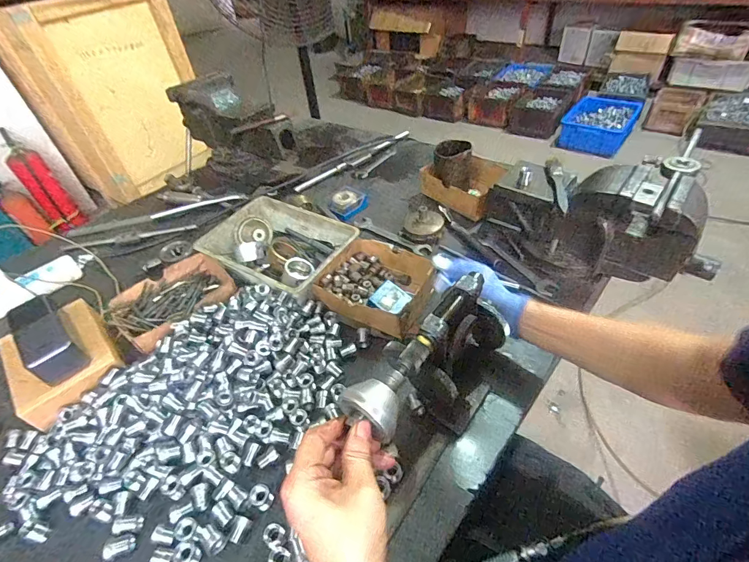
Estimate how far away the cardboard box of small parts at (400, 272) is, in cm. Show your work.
Edges: (318, 275), (422, 317)
Actual span ≈ 18.1 cm
Span in pixels = √((422 - 318)² + (317 - 275)²) = 112 px
Focal length ≈ 390 px
Distance = focal length · actual span / span in pixels = 390 · 18.1 / 112 = 63.0 cm
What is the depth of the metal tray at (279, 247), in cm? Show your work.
Edges: (192, 247), (359, 231)
Actual span ≈ 29.9 cm
Span in pixels = √((359 - 192)² + (247 - 231)²) = 168 px
Distance = focal length · actual span / span in pixels = 390 · 29.9 / 168 = 69.4 cm
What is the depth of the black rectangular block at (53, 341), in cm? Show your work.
Edges: (20, 305), (68, 379)
Actual span ≈ 11.8 cm
Span in pixels = √((68 - 20)² + (379 - 305)²) = 88 px
Distance = focal length · actual span / span in pixels = 390 · 11.8 / 88 = 52.3 cm
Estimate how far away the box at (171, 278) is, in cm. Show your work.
Edges: (128, 341), (228, 272)
Actual span ≈ 19.8 cm
Span in pixels = √((228 - 128)² + (341 - 272)²) = 121 px
Distance = focal length · actual span / span in pixels = 390 · 19.8 / 121 = 63.8 cm
